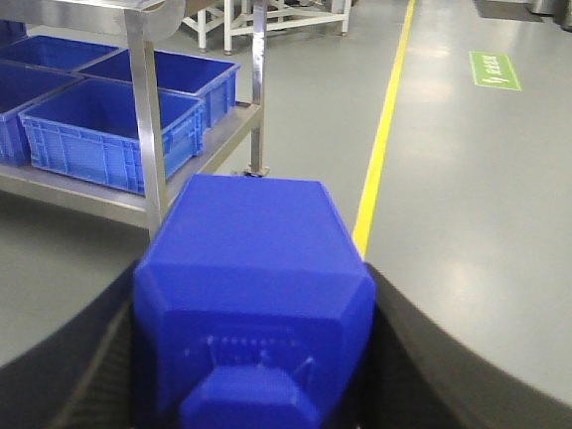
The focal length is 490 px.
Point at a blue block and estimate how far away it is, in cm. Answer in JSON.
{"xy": [255, 287], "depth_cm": 9.0}
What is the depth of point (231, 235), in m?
0.105
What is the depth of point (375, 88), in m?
3.012
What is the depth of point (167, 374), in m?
0.089
